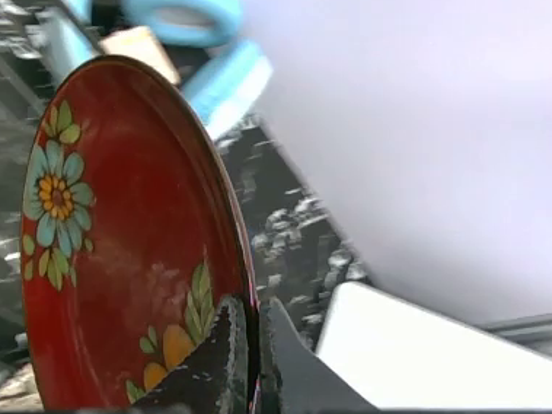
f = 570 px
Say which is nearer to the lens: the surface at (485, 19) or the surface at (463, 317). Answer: I'd say the surface at (485, 19).
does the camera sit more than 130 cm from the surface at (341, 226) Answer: no
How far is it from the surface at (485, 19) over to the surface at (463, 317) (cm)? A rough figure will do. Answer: Best guess: 42 cm.
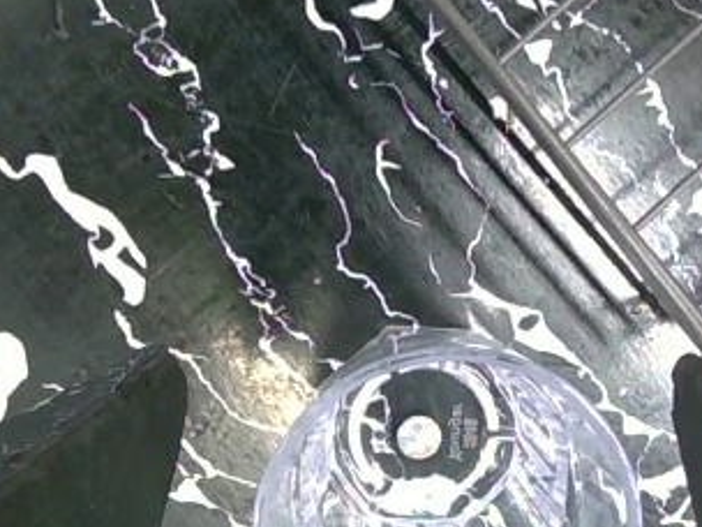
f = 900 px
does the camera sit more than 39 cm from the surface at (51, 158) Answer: no
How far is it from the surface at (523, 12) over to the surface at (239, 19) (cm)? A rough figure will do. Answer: Best guess: 8 cm.
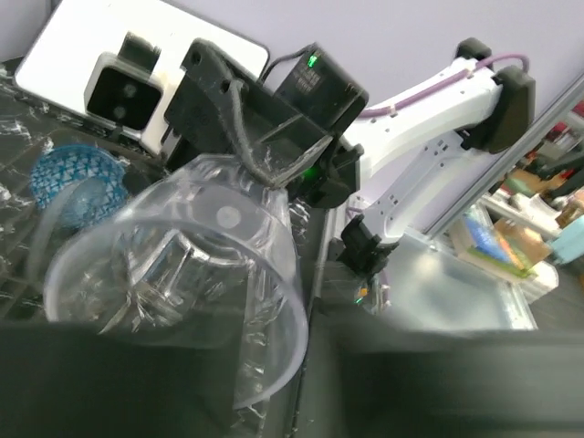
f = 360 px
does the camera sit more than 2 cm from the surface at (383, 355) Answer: yes
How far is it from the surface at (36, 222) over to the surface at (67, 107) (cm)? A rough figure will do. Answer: Best guess: 28 cm.
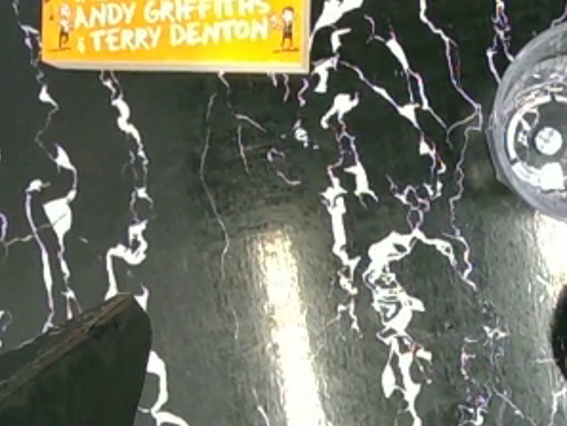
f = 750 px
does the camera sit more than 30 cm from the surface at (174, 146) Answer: yes
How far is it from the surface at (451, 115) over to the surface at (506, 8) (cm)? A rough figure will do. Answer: Best guess: 6 cm.
